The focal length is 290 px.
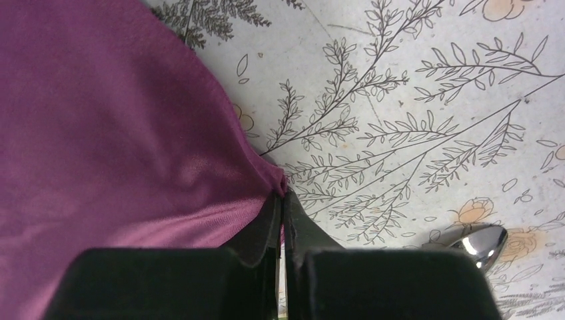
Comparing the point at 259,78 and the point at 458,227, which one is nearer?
the point at 259,78

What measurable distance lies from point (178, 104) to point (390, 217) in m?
0.121

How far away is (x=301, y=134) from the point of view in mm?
130

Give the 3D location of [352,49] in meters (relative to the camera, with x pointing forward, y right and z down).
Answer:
(0.108, 0.025, -0.043)

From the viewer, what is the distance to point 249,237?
8.7cm

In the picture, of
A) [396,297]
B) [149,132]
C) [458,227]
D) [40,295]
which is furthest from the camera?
[40,295]

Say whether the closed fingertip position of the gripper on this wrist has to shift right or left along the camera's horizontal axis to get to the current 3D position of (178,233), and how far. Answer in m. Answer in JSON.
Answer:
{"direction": "left", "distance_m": 0.062}

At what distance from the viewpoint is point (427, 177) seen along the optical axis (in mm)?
139

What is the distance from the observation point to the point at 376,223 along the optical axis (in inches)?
6.25

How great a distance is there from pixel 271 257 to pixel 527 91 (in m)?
0.119

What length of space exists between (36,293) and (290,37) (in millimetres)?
251

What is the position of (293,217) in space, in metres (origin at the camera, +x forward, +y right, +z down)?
(0.105, 0.003, 0.019)

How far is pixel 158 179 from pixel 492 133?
160mm

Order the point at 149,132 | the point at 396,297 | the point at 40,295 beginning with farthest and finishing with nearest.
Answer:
the point at 40,295, the point at 149,132, the point at 396,297

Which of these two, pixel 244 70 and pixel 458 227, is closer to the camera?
pixel 244 70

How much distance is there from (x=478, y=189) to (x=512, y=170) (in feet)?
0.054

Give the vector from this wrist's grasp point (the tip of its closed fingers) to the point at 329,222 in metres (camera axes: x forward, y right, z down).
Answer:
(0.011, 0.025, 0.015)

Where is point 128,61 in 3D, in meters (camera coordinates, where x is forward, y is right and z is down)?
(0.115, -0.063, -0.041)

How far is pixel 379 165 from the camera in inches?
5.38

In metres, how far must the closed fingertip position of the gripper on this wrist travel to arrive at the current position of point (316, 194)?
0.017

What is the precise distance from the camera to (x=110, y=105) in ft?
0.420

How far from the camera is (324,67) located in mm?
112

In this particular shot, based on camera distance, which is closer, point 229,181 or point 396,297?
point 396,297

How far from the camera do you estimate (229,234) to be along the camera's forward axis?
0.163 m

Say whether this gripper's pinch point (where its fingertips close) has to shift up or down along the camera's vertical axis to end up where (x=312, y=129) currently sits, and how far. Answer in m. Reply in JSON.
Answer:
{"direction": "up", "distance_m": 0.033}

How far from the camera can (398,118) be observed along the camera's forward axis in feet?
0.402

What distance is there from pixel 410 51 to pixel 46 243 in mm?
237
